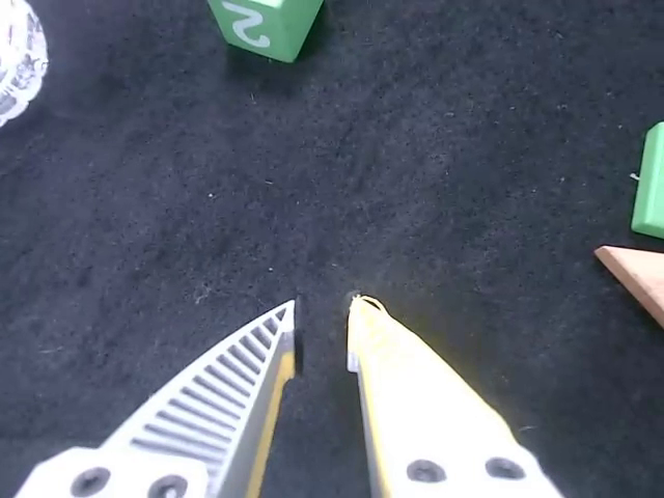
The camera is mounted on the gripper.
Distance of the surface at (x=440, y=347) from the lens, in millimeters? 141
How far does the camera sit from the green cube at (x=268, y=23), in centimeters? 14.8
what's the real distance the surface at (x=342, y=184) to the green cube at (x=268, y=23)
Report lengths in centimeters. 5.5
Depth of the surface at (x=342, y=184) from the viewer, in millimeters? 155
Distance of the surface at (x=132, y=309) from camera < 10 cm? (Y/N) N
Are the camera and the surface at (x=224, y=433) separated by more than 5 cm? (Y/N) Y
